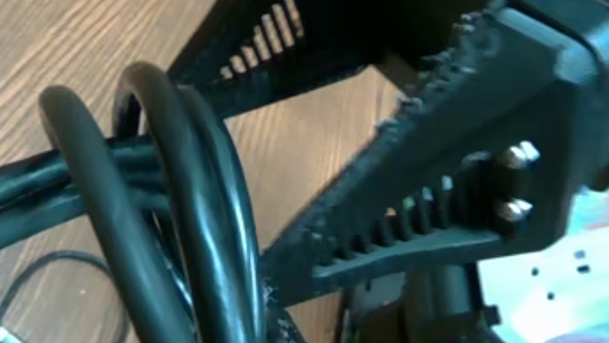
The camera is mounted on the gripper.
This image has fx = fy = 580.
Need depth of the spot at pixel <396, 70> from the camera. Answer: 19.3 centimeters
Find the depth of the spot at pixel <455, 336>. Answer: 41.4 centimeters
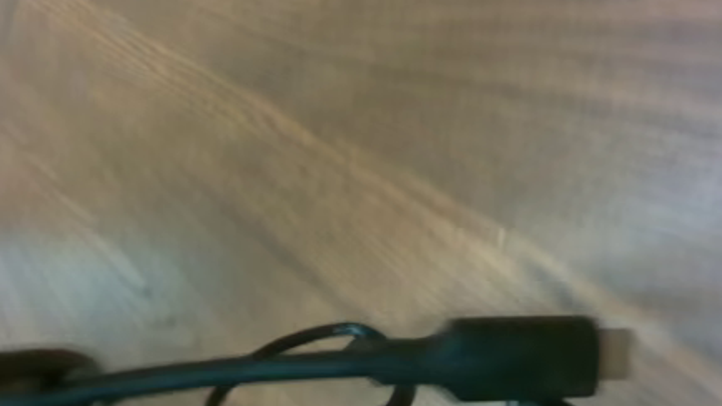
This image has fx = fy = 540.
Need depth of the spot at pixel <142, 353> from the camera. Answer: 38.1 centimeters
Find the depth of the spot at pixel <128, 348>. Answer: 39.0 centimeters
